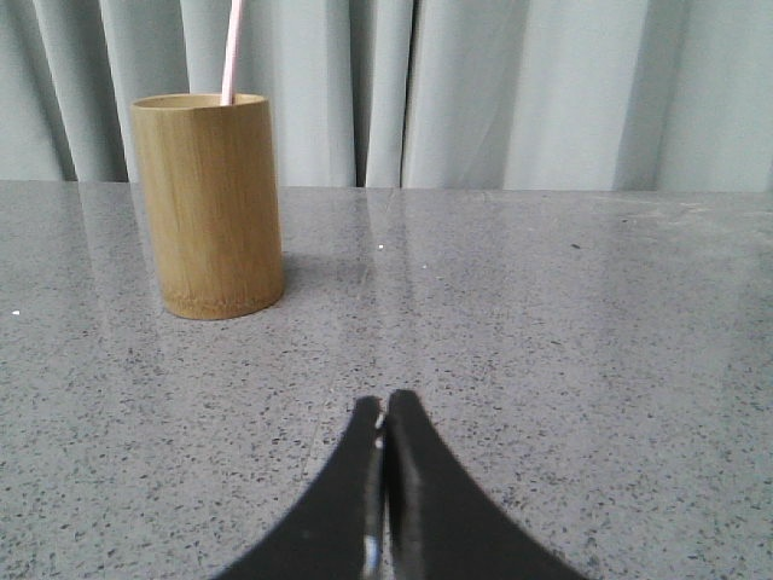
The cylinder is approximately 2.9 inches in width.
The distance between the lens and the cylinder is 13.4 inches.
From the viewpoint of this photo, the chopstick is 15.0 inches away.
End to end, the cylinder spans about 5.8 inches.
